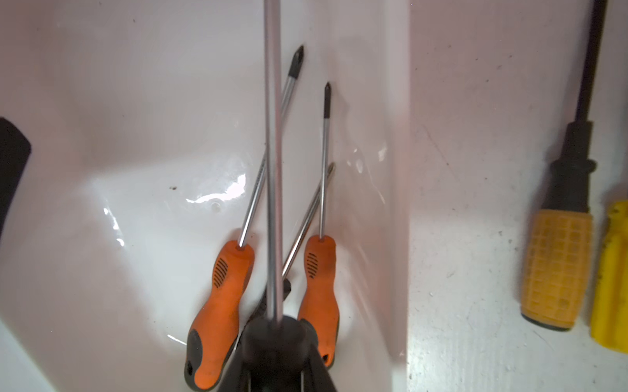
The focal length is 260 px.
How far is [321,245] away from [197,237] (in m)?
0.077

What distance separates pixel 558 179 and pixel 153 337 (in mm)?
247

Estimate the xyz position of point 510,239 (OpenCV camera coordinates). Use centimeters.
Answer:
(10.9, 2.4, 16.2)

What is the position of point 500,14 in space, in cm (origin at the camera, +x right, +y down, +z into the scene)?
(9.9, -9.1, 16.1)

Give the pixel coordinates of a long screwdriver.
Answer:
[272,140]

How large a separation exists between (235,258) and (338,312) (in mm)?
67

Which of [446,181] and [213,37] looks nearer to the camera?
[213,37]

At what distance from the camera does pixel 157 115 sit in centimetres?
13.9

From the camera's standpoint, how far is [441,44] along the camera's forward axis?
16.5 centimetres

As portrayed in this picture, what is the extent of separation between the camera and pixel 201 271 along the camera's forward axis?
15.9cm

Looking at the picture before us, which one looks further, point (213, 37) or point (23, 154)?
point (213, 37)

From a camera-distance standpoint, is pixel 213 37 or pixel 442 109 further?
pixel 442 109

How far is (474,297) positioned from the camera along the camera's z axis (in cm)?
16.6

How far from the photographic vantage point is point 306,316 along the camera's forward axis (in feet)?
0.483

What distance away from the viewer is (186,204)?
15.0 cm

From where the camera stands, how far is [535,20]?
0.158m

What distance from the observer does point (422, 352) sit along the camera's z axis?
171 mm

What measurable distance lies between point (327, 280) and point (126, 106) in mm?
147
